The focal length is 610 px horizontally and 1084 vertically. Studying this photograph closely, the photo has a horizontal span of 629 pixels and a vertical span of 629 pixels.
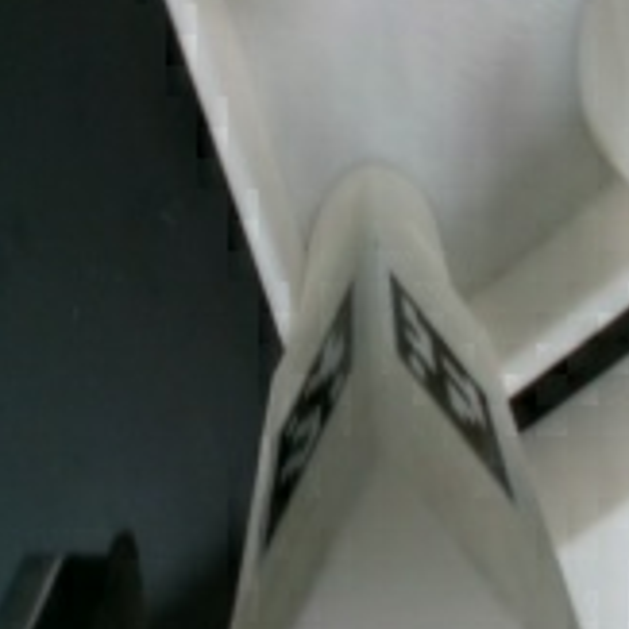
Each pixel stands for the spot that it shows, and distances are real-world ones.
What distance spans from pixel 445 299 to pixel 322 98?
0.138 feet

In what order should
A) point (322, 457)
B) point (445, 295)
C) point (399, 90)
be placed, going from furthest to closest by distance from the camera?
point (399, 90) → point (445, 295) → point (322, 457)

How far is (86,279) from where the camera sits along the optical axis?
0.500 feet

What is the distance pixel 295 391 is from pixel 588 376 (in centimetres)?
8.7

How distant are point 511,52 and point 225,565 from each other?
103mm

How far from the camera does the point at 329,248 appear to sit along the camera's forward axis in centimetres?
12.3

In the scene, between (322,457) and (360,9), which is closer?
(322,457)

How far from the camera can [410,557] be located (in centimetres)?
6.3

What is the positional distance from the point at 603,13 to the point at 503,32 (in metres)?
0.02

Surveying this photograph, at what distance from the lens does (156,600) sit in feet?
0.56

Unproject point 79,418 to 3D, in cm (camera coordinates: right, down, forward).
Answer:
(-5.9, 1.5, 16.0)

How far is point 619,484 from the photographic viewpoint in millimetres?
132

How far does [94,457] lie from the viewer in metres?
0.16

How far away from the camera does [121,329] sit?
0.15m

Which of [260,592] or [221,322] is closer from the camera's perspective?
[260,592]

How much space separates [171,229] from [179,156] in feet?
0.03

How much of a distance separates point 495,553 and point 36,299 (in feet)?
0.41

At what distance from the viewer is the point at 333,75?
5.42 inches

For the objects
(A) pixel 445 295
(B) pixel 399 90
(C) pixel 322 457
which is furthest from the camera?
(B) pixel 399 90

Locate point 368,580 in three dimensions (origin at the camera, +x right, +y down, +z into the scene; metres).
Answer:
(0.006, 0.015, 0.063)

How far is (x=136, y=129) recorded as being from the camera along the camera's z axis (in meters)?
0.14

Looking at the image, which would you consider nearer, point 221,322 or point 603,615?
point 603,615

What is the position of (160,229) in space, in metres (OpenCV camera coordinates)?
(-0.037, -0.012, 0.149)
